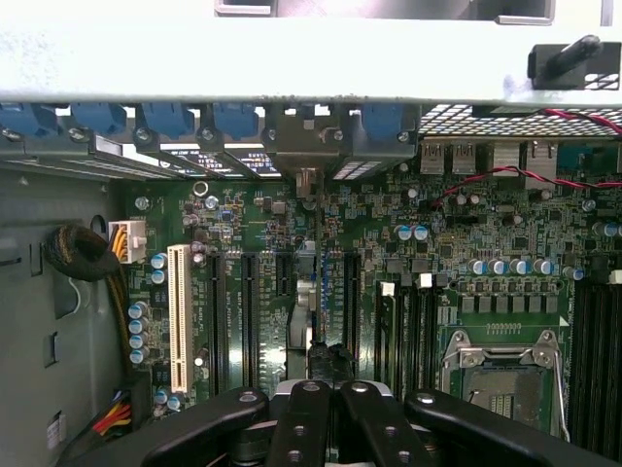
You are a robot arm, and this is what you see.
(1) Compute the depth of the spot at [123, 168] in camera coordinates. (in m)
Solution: 0.169 m
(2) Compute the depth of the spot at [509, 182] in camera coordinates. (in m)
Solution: 0.229 m
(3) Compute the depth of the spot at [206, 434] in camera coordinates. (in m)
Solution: 0.088 m
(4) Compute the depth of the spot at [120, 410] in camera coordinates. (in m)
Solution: 0.207 m
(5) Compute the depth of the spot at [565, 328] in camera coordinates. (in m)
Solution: 0.237 m
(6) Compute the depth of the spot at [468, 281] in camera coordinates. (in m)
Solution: 0.234 m
